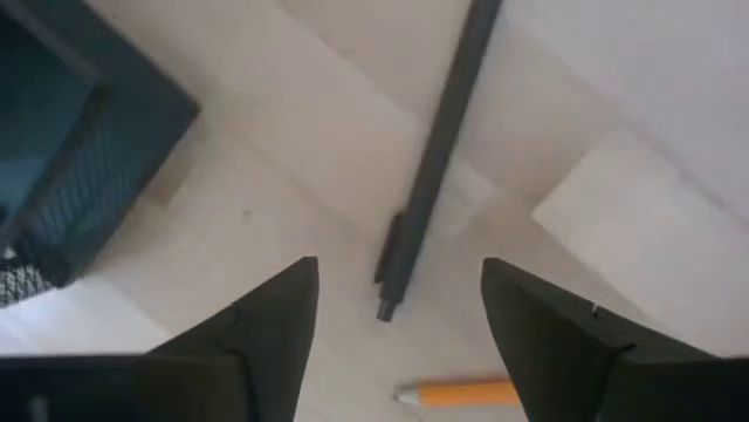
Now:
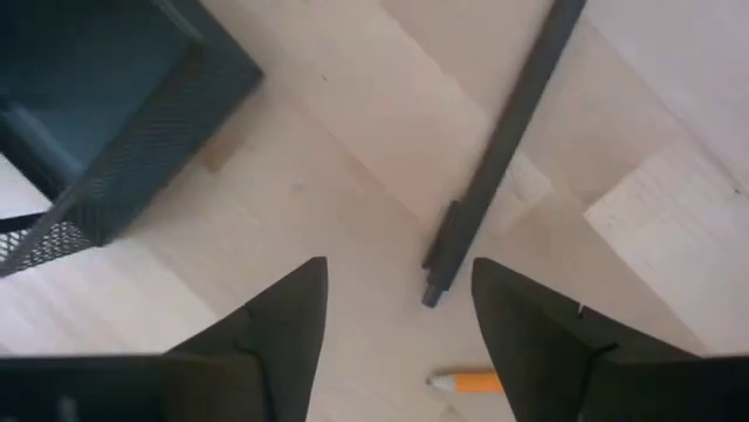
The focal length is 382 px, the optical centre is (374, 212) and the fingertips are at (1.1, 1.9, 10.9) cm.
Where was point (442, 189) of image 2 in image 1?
[386, 201]
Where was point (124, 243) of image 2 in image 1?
[87, 281]
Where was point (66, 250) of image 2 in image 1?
[28, 293]
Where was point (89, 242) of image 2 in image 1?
[50, 283]
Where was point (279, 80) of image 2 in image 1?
[215, 110]
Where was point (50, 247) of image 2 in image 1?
[12, 291]
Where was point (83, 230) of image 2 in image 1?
[42, 272]
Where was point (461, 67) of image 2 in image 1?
[390, 76]
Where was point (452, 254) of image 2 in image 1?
[401, 266]
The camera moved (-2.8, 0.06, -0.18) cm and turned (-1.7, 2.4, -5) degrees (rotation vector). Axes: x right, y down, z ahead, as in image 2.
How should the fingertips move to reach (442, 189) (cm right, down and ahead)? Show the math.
Match in image 1: (386, 201)
Lens distortion: small
Corrected for the turn = (386, 201) rotated by (1.7, -2.4, 5) degrees = (371, 190)
Parallax in x = 371 - 442 = -71 px
Pixels from centre = 371 - 374 = -3 px
Depth = (focal length * move right - pixels from centre * move ahead) / parallax = (382 * (-2.8) - (-3) * (-0.18)) / (-71) = (-1069.6 - 0.54) / (-71) = -1070.14 / (-71) = 15.1 cm
Right of the camera = (x - centre x) * depth / focal length = (442 - 374) * 15.1 / 382 = 2.7 cm
Down from the camera = (y - centre y) * depth / focal length = (189 - 212) * 15.1 / 382 = -0.9 cm
Offset = (right, down, depth) - fingertips = (2.7, -0.9, 15.1) - (1.1, 1.9, 10.9) = (1.6, -2.8, 4.2) cm
Would closing now pinch that exact spot? no
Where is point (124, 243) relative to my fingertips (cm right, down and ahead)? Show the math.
Match in image 1: (87, 281)
Lens distortion: small
Corrected for the turn = (87, 281) rotated by (1.7, -2.4, 5) degrees = (58, 245)
Parallax in x = 58 - 124 = -66 px
Pixels from centre = 58 - 374 = -316 px
Depth = (focal length * move right - pixels from centre * move ahead) / parallax = (382 * (-2.8) - (-316) * (-0.18)) / (-66) = (-1069.6 - 56.88) / (-66) = -1126.48 / (-66) = 17.1 cm
Right of the camera = (x - centre x) * depth / focal length = (124 - 374) * 17.1 / 382 = -11.2 cm
Down from the camera = (y - centre y) * depth / focal length = (243 - 212) * 17.1 / 382 = 1.4 cm
Offset = (right, down, depth) - fingertips = (-11.2, 1.4, 17.1) - (1.1, 1.9, 10.9) = (-12.3, -0.5, 6.2) cm
Would closing now pinch that exact spot? no
